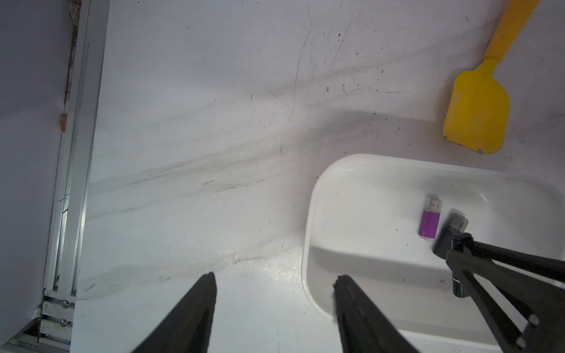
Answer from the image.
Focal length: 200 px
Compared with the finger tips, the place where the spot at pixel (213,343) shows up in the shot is lower.
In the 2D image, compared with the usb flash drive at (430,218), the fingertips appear lower.
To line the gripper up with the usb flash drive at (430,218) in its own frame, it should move 19 centimetres right and 7 centimetres down.
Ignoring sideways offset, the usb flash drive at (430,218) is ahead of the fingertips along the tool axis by 13 centimetres.
